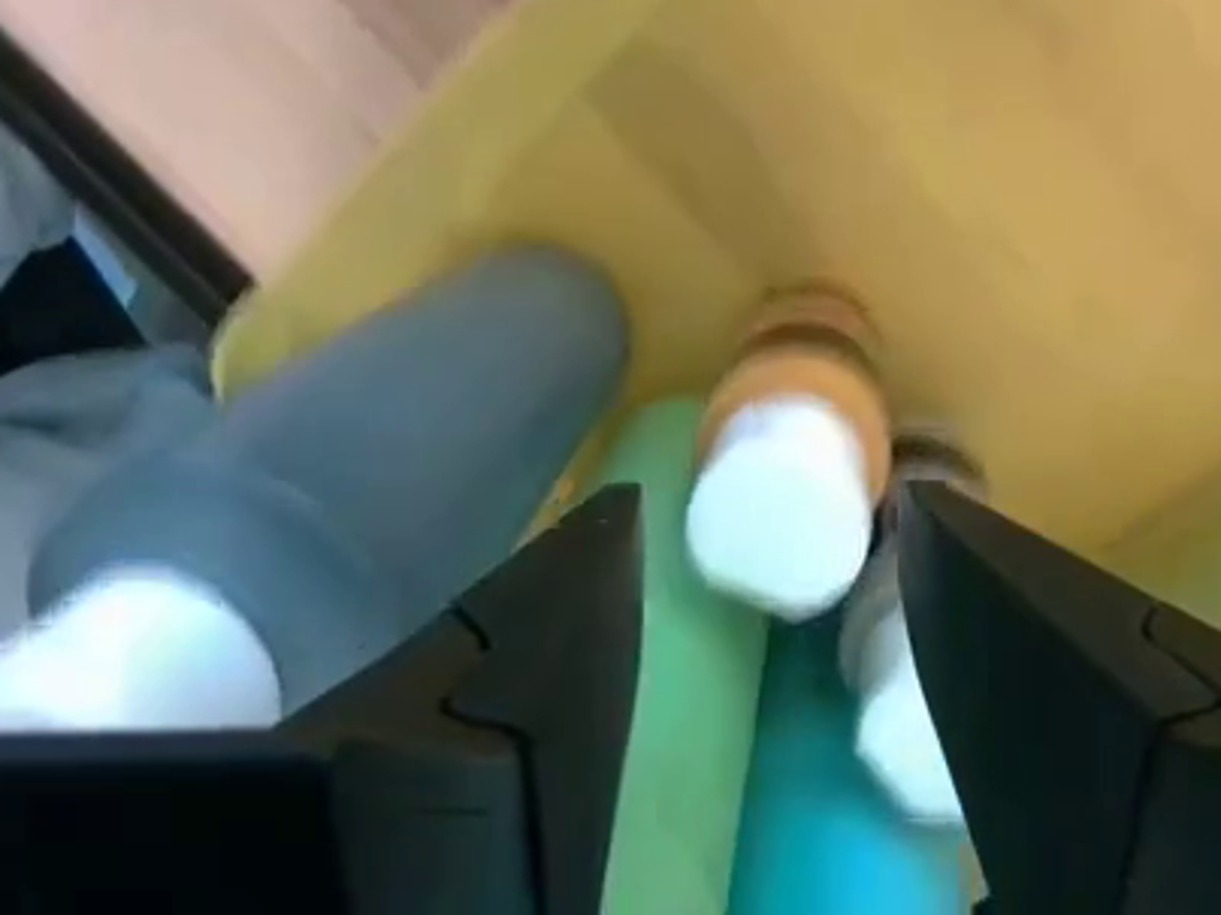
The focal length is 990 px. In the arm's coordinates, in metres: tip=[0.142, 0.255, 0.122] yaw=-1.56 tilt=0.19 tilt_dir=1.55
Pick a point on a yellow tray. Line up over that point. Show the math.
Yellow tray: at (1065, 161)
Where the gripper would land: (833, 344)
Error right in the image ≈ 0.045 m
Error up in the image ≈ 0.023 m
Image right, in the arm's axes = (cos(yaw), sin(yaw)) = (cos(-1.56), sin(-1.56)) = (0.011, -1.000)
Image up, in the arm's axes = (-sin(yaw), cos(yaw)) = (1.000, 0.011)
Move = error right * image right + error up * image up = 0.045 * (0.011, -1.000) + 0.023 * (1.000, 0.011) = (0.023, -0.045) m
Target = tip + move = (0.142, 0.255) + (0.023, -0.045) = (0.165, 0.210) m
Length of the move = sqrt(0.023^2 + (-0.045)^2) = 0.051 m
Lined up already (within 0.02 m)? 0.051 >= 0.02, so no
